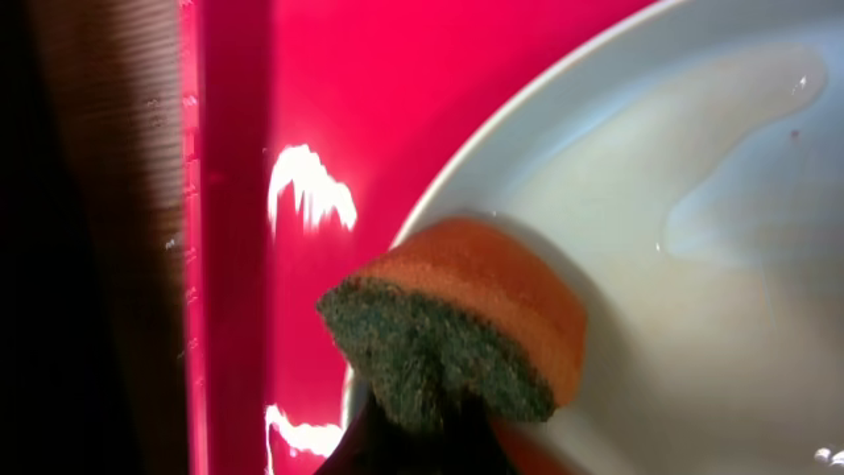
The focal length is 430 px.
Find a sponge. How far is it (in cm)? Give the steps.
Position in the image: (455, 318)
Edge pixels: (376, 397), (554, 273)
Apparent size = √((554 − 376)² + (397 − 273)²) = 217 px
True size ≈ 4.1 cm
Distance from the camera = focal length × true size ÷ apparent size = 430 × 4.1 ÷ 217 = 8.1 cm
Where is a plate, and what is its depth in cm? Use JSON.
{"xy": [654, 164], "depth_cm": 8.0}
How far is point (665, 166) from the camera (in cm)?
8.0
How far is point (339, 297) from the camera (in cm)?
8.0
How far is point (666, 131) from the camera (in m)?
0.08
